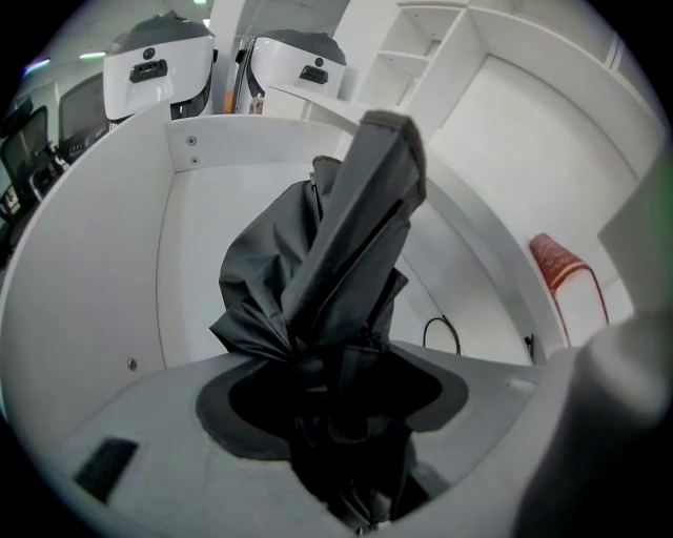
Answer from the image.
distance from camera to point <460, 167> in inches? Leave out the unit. 17.5
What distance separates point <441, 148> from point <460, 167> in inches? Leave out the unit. 4.4
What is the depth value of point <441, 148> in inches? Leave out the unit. 18.6
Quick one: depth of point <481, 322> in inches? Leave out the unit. 18.7
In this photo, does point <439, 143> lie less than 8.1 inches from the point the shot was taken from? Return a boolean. false
